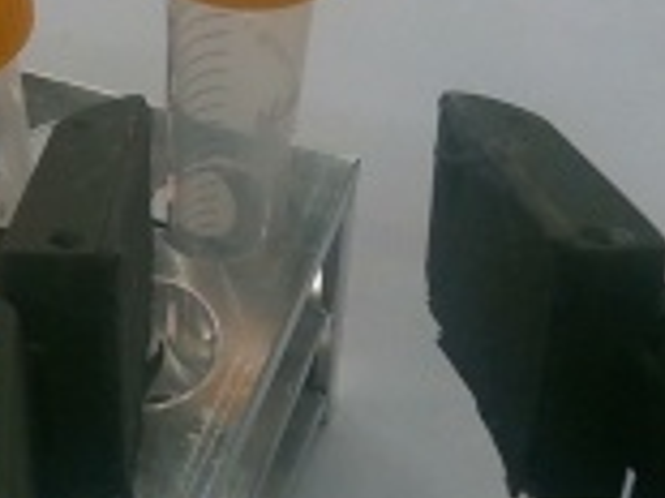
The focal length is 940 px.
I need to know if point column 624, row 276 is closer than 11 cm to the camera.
yes

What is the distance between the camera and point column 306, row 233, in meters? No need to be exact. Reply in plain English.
The distance between the lens and point column 306, row 233 is 0.13 m.

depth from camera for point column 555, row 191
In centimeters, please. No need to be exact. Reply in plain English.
Point column 555, row 191 is at a depth of 8 cm.

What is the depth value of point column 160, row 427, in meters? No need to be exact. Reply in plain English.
Point column 160, row 427 sits 0.11 m from the camera.

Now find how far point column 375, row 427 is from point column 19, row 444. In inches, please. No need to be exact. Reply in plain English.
The distance from point column 19, row 444 to point column 375, row 427 is 6 in.

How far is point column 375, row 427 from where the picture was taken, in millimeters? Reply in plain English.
The depth of point column 375, row 427 is 195 mm.

